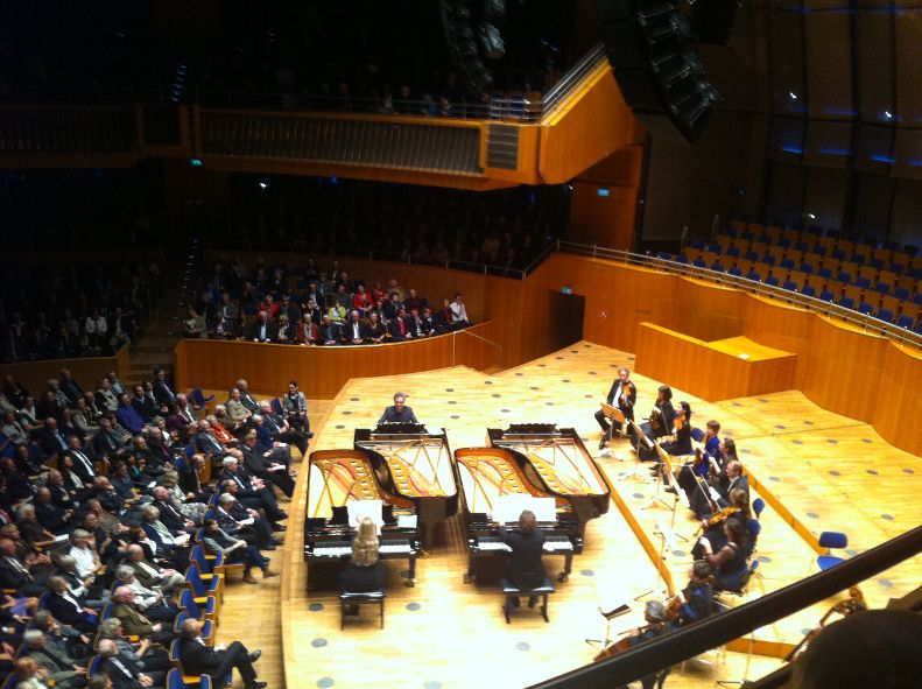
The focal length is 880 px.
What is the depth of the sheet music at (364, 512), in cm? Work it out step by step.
Opposite edges: (347, 514), (383, 514)
Actual size ≈ 33.1 cm
Size in the image = 383 - 347 = 36 px
Distance from the camera = focal length × actual size / size in the image = 880 × 33.1 / 36 = 809.1 cm
